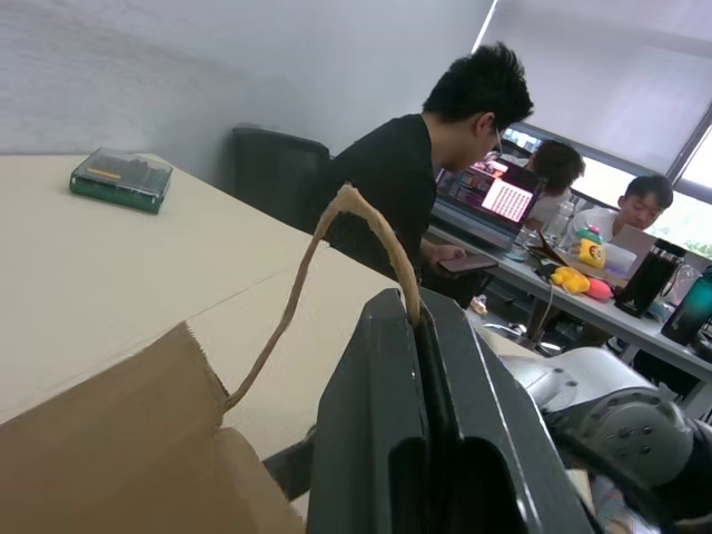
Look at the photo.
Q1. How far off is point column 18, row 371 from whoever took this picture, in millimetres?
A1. 341mm.

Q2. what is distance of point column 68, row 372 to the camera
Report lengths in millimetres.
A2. 356mm.

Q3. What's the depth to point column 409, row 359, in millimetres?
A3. 66mm.

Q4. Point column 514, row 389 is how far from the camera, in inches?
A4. 2.6in.

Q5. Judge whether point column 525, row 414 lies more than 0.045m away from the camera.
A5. Yes.

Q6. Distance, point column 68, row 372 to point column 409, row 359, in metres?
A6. 0.385m.

